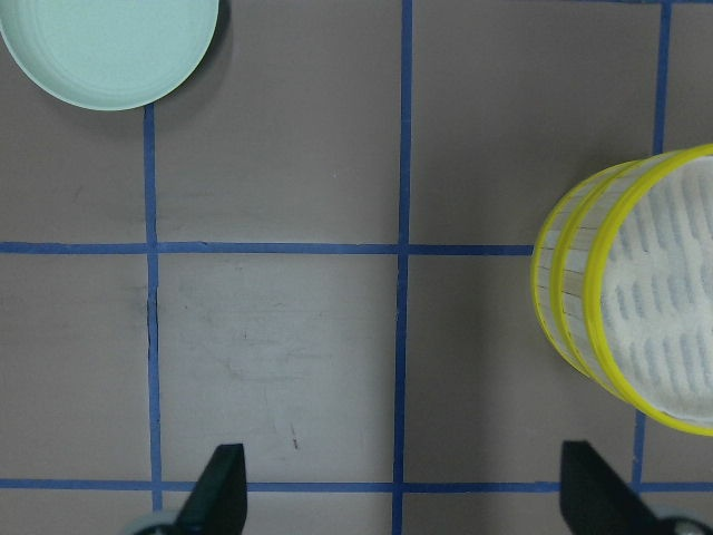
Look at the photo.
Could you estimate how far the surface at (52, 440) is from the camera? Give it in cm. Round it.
About 51 centimetres
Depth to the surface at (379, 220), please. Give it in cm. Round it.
About 50 centimetres
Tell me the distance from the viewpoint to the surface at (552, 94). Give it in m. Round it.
About 0.49 metres
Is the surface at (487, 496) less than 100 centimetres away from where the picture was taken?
Yes
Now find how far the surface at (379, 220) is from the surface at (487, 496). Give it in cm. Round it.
About 30 centimetres
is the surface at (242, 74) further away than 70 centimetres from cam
No
